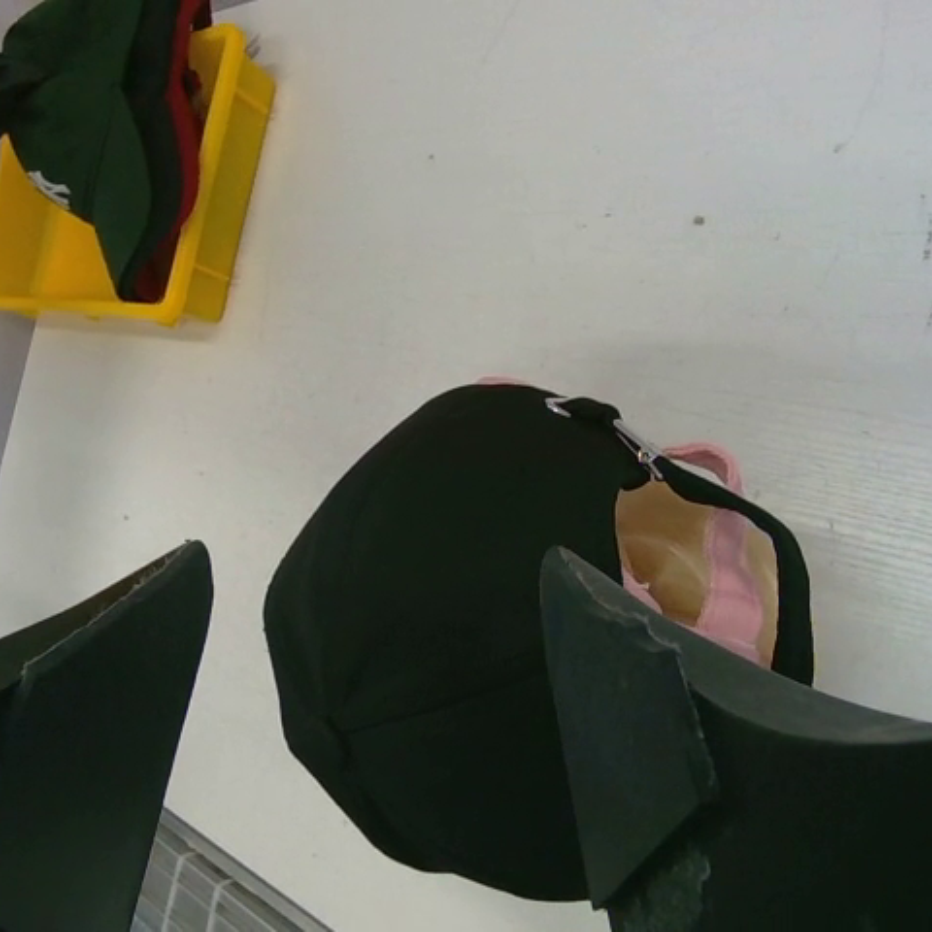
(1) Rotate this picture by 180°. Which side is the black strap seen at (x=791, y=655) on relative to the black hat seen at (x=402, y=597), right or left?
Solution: Left
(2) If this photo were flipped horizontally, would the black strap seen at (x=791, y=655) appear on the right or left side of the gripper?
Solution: Left
